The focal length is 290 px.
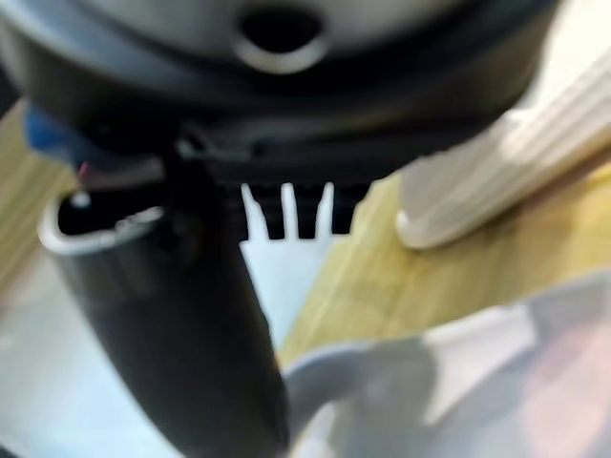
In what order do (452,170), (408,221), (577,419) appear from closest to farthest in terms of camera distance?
(577,419) → (452,170) → (408,221)

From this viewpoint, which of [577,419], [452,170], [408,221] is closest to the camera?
[577,419]

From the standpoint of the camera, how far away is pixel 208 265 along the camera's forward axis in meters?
0.057

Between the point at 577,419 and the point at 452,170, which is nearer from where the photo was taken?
the point at 577,419

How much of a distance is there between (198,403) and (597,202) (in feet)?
0.429

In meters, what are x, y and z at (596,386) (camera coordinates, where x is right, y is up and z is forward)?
(0.073, -0.037, 0.071)

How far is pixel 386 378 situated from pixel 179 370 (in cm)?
8.2

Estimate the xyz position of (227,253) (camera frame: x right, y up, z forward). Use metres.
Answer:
(-0.016, -0.003, 0.061)

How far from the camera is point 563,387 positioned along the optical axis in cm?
7.5

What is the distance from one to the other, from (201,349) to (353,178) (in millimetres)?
50

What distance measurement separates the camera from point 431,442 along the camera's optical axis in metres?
0.092

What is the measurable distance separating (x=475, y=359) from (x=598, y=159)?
0.083 meters

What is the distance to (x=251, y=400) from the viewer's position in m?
0.073

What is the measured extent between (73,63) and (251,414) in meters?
0.079

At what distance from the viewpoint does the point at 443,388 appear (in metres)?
0.094

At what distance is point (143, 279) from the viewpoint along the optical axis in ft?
0.164

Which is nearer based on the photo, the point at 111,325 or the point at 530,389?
the point at 111,325

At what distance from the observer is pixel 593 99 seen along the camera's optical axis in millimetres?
88

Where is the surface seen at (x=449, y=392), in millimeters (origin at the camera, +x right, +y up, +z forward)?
(46, -50, 93)

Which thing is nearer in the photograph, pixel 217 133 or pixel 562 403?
pixel 217 133

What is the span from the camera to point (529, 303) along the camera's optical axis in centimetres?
8.7

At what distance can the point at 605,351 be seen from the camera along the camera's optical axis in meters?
0.072
